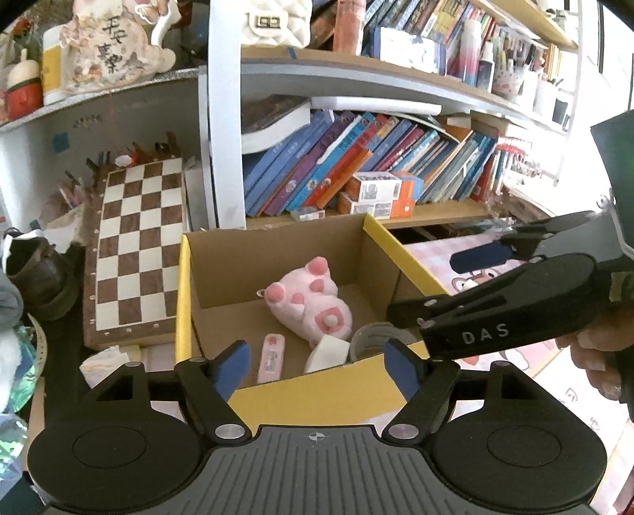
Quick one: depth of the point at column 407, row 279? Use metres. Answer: It's about 0.32 metres away.
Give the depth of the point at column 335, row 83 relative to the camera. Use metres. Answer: Approximately 0.58 metres.
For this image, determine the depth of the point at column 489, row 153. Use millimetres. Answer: Looks like 624 millimetres.
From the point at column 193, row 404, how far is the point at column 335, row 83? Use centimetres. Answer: 69 centimetres or so.
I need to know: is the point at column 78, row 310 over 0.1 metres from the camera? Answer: Yes.
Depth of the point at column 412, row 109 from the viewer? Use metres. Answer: It's roughly 0.39 metres from the lens.
